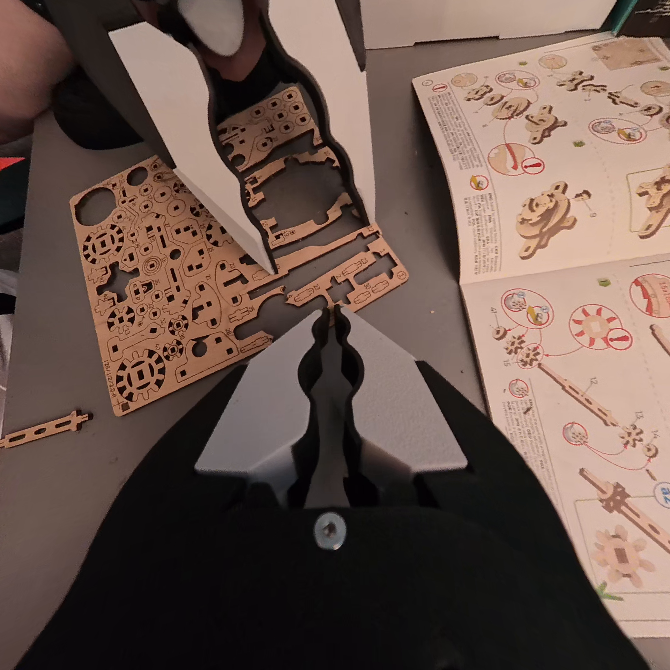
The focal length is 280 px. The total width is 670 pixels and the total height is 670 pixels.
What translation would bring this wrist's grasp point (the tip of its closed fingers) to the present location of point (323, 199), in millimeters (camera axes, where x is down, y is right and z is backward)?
(-72, -5, -22)

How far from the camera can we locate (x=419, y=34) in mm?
185

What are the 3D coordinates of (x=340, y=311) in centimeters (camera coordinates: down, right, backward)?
(-1.1, 0.2, -12.7)

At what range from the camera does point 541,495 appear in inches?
2.33

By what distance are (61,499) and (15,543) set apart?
1.30 inches

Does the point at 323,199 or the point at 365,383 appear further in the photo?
the point at 323,199

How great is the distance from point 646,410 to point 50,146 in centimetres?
42.0

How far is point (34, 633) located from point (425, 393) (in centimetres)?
23.2

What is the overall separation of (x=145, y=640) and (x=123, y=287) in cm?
19.7

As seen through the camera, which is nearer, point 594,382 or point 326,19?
point 326,19

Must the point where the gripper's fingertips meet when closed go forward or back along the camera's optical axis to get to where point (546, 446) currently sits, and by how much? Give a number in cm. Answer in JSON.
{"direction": "back", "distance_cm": 2.5}

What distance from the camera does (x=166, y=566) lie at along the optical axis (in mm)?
46

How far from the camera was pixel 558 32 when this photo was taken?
6.90 inches

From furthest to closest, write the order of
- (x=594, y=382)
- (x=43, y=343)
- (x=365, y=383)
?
(x=43, y=343), (x=594, y=382), (x=365, y=383)

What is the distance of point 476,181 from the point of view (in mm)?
143

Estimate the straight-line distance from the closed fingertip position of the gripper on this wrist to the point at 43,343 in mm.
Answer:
191

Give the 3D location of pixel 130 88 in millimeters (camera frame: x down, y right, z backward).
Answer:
(-90, -75, -103)

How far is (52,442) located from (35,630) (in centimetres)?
9.1

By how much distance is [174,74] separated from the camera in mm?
103

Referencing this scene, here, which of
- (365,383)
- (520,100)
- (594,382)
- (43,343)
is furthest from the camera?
(43,343)

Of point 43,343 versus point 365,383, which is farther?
point 43,343

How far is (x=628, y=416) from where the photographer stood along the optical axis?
125mm

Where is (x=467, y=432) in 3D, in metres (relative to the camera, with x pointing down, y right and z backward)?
(0.025, 0.034, -0.072)

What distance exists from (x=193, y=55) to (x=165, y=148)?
0.033 m

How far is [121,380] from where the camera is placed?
0.167 meters

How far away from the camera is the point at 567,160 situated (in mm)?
139

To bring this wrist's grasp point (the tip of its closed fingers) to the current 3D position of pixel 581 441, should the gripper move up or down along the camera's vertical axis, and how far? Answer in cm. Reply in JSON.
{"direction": "down", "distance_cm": 6.1}
